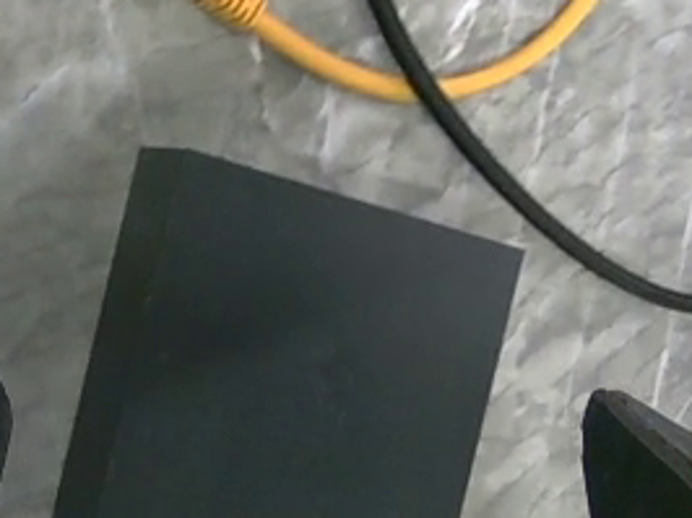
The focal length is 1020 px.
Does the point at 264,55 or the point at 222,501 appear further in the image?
the point at 264,55

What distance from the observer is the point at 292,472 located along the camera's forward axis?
0.768 feet

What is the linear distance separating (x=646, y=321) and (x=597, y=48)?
0.090 meters

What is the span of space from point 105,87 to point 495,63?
0.363 ft

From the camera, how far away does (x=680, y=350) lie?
1.125ft

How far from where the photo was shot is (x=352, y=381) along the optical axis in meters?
0.241

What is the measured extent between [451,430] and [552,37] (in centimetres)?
11.5

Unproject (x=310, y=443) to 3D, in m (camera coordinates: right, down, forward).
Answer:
(-0.008, 0.043, 0.236)

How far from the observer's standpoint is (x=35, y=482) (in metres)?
0.227

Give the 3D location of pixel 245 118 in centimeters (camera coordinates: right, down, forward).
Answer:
(-2.4, -3.4, 24.6)

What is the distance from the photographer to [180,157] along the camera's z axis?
0.700 ft

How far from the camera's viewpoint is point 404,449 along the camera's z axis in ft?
0.825

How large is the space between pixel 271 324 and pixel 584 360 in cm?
13.0

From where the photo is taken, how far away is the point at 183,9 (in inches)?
9.24

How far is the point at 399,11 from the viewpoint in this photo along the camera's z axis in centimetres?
26.7

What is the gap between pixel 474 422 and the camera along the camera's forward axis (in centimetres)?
26.3

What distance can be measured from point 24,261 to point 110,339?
0.025 m

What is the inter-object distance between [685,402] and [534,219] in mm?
108

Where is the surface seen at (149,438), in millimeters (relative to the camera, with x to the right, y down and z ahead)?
(-42, 38, 214)
